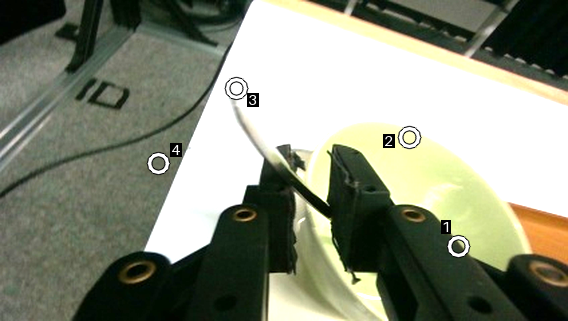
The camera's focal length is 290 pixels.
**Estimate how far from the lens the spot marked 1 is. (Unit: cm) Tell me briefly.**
Maybe 6.0 cm.

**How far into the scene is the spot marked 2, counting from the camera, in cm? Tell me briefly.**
The spot marked 2 sits about 18.2 cm away.

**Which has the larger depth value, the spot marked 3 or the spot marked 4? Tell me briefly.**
Probably the spot marked 4.

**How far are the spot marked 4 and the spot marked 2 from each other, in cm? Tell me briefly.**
Around 84.8 cm.

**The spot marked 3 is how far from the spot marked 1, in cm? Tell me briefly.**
The distance is about 22.9 cm.

